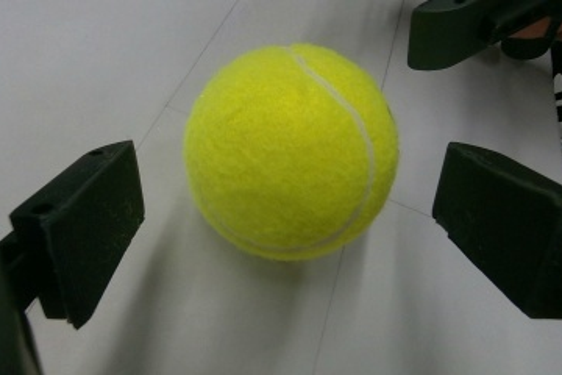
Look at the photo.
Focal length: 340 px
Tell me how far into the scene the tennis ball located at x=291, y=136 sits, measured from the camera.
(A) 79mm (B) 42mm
(A) 79mm
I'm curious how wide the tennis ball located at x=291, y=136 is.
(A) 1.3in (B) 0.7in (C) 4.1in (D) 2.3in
(D) 2.3in
